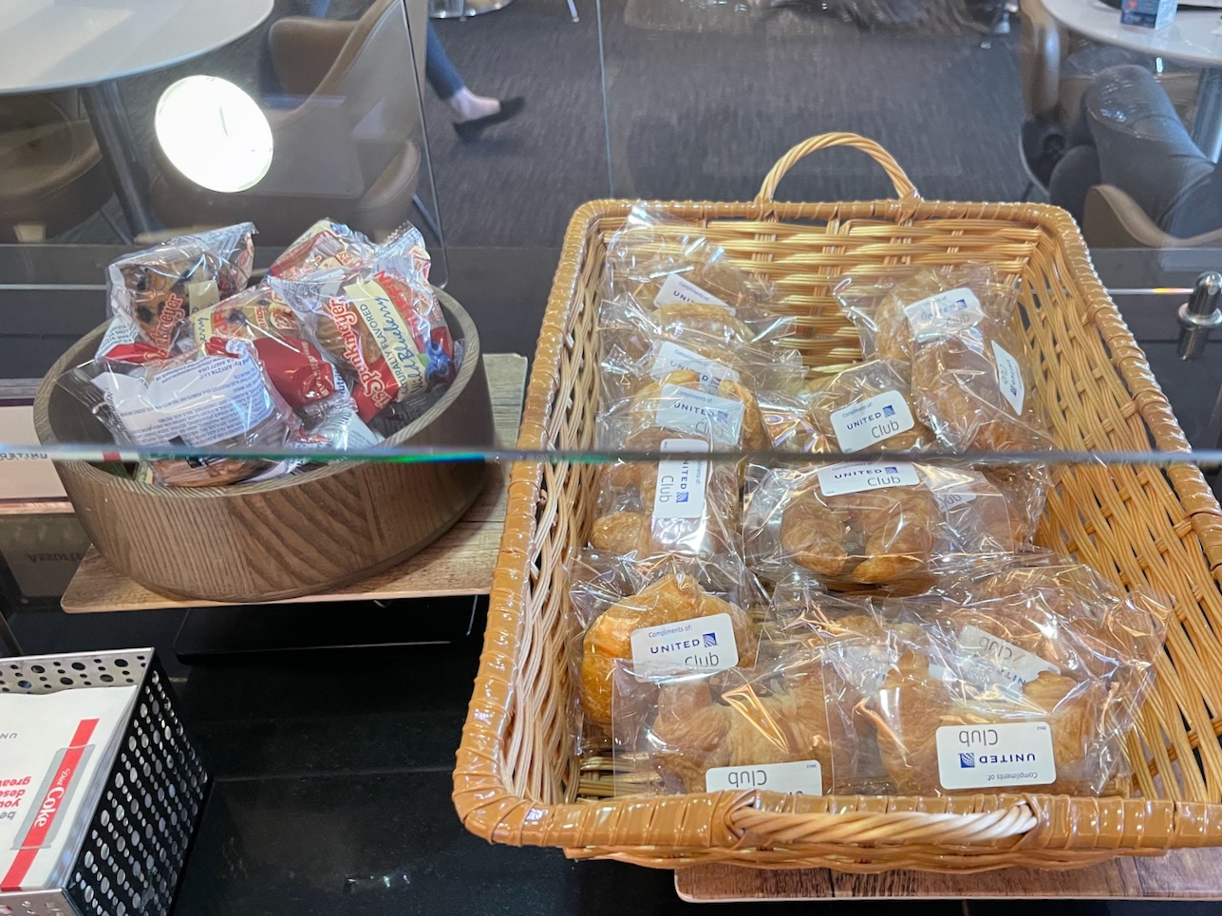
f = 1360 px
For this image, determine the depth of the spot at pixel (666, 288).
38.0 inches
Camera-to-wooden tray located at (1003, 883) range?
26.2 inches
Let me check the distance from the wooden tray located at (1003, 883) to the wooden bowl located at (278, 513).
16.9 inches
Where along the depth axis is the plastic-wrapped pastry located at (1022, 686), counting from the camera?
27.3 inches
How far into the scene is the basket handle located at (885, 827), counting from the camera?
21.9 inches
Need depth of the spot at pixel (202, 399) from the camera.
28.8 inches
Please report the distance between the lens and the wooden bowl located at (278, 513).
29.3 inches
